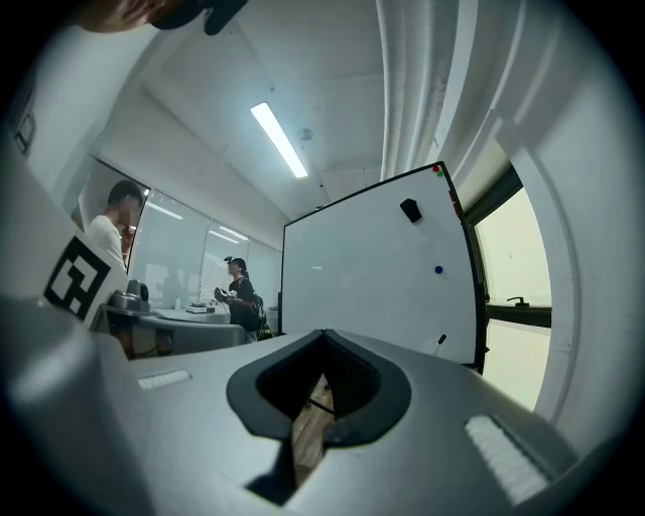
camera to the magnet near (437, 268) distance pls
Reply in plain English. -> Maybe 54 centimetres.
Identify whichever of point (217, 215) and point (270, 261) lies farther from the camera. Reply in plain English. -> Point (270, 261), it's more distant.
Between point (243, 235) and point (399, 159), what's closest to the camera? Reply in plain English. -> Point (399, 159) sits closer.
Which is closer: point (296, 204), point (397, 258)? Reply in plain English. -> Point (397, 258) is nearer the lens.
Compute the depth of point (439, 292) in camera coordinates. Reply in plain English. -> Roughly 52 centimetres.
